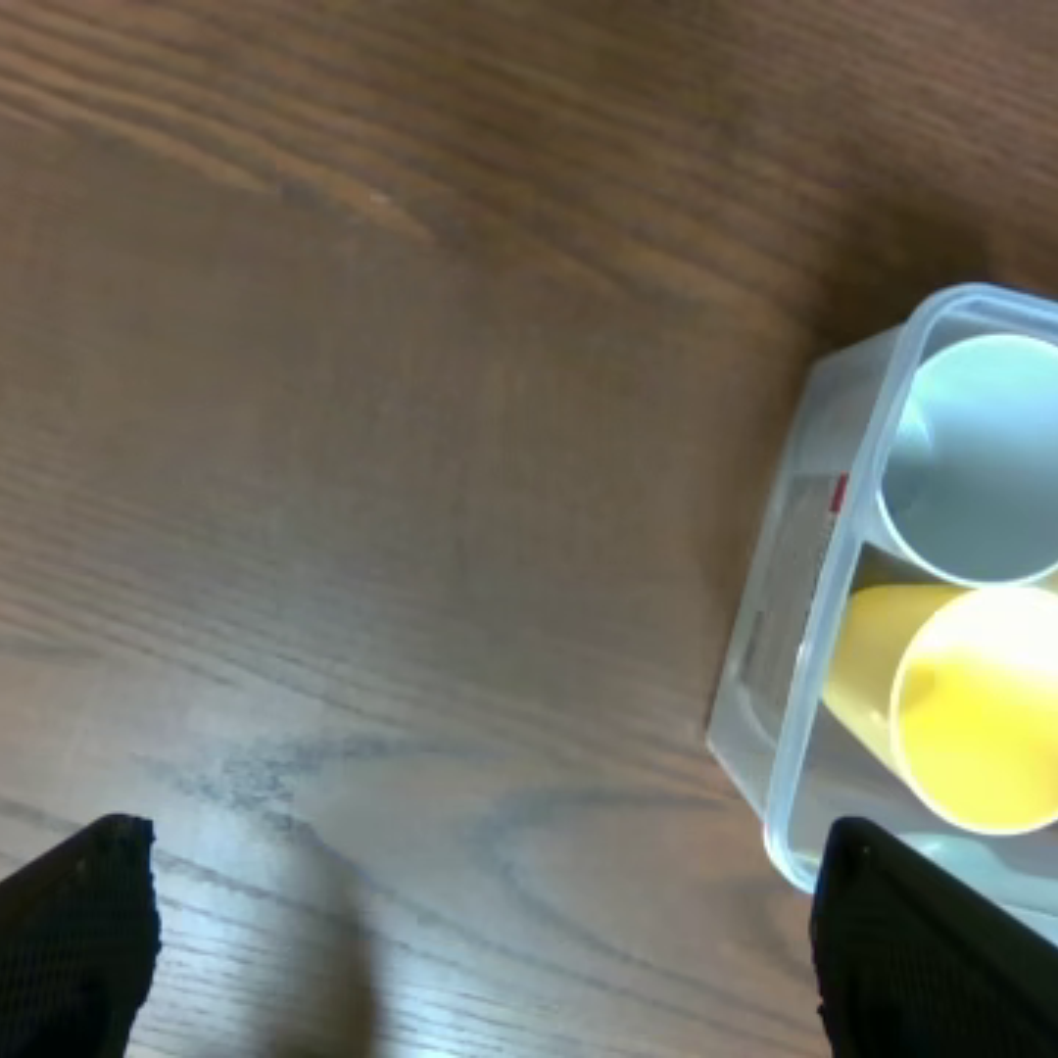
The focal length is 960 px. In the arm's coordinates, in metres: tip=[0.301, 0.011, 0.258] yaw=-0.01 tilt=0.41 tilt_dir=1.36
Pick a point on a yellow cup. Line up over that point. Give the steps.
Yellow cup: pixel (977, 686)
Going straight down, the gripper lands at: (403, 580)
Offset right in the picture ≈ 0.192 m
Offset up in the picture ≈ -0.028 m
Picture right, in the arm's axes = (cos(yaw), sin(yaw)) = (cos(-0.01), sin(-0.01)) = (1.000, -0.010)
Picture up, in the arm's axes = (-sin(yaw), cos(yaw)) = (0.010, 1.000)
Move = offset right × picture right + offset up × picture up = 0.192 × (1.000, -0.010) + (-0.028) × (0.010, 1.000) = (0.192, -0.030) m
Goal = tip + move = (0.301, 0.011) + (0.192, -0.030) = (0.493, -0.019) m
Distance to move = √(0.192² + (-0.030)²) = 0.194 m
Lined up before moving (within 0.02 m)? 0.194 ≥ 0.02, so no
